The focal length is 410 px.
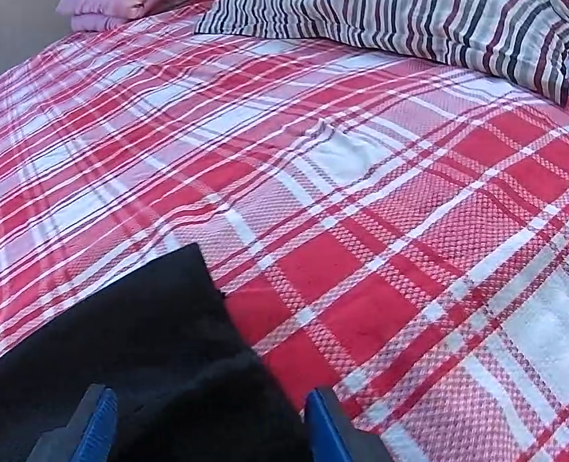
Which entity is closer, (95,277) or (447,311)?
(447,311)

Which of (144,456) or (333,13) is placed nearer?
(144,456)

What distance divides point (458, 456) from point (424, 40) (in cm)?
39.2

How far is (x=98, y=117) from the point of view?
50.7 centimetres

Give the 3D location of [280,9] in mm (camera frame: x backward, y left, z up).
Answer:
(-551, -7, 330)

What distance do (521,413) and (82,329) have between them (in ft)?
0.599

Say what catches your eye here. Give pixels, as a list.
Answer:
- pants [150, 400]

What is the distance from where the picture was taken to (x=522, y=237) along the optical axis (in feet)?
0.537

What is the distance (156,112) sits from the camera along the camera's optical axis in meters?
0.468

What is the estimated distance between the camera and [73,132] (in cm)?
49.2

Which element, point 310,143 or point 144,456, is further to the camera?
point 310,143

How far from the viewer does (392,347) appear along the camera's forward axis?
0.147m

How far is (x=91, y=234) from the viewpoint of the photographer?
0.961 ft

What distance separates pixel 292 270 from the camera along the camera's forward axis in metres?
0.194

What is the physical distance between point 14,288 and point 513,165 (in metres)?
0.355

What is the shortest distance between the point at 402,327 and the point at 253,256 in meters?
0.089

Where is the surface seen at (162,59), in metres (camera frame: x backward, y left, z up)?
(-0.611, 0.186, 0.285)

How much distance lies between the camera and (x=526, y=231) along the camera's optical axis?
0.166 metres
